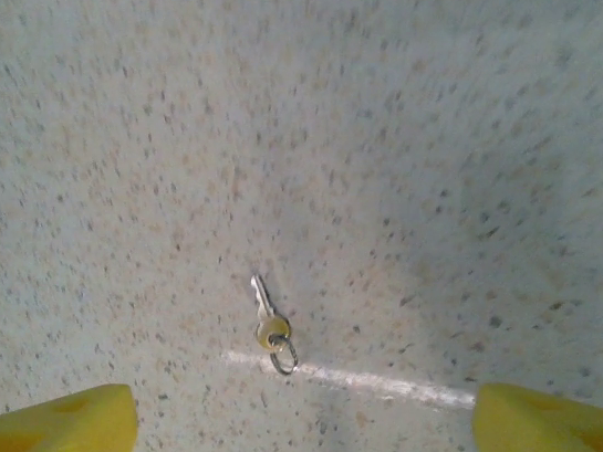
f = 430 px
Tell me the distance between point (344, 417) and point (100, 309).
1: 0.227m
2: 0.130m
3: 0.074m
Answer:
2
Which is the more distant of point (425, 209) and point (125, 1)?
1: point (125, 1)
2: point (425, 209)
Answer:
1
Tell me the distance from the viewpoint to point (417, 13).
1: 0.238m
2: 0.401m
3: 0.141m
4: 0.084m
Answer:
3
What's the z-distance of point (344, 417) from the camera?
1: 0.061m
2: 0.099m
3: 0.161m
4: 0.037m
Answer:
3
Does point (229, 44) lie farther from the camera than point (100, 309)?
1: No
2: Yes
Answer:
1
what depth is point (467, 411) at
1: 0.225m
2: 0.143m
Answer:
2
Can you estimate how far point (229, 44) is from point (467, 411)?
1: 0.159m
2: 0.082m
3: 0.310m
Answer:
1
